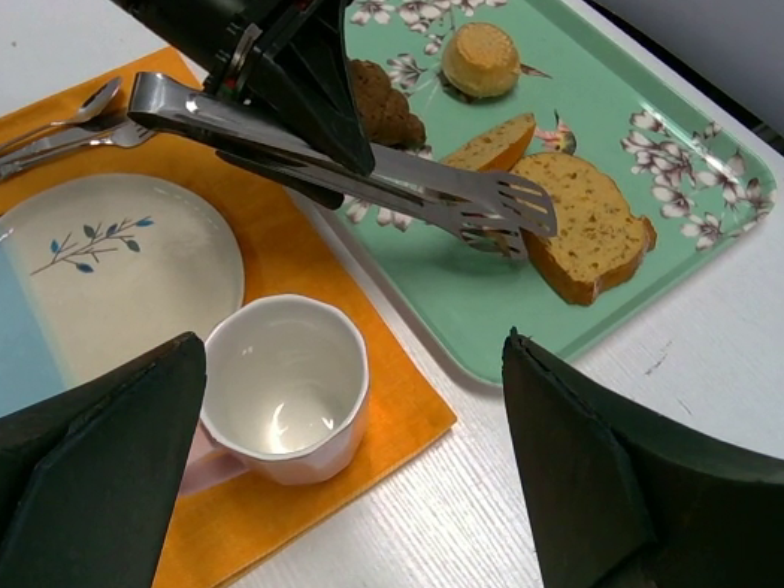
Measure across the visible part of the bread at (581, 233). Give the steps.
Physical size ≈ 11.8 cm
Edges: (518, 164), (626, 281)
Size in the image = sqrt((626 - 518)^2 + (281 - 164)^2) = 159 px
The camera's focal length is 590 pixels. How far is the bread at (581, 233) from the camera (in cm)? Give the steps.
Distance from the camera = focal length * physical size / size in the image = 590 * 11.8 / 159 = 43.8 cm
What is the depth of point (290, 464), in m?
0.274
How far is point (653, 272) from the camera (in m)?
0.434
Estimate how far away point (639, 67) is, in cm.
51.9
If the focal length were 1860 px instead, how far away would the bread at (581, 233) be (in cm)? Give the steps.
Distance from the camera = focal length * physical size / size in the image = 1860 * 11.8 / 159 = 138.0 cm
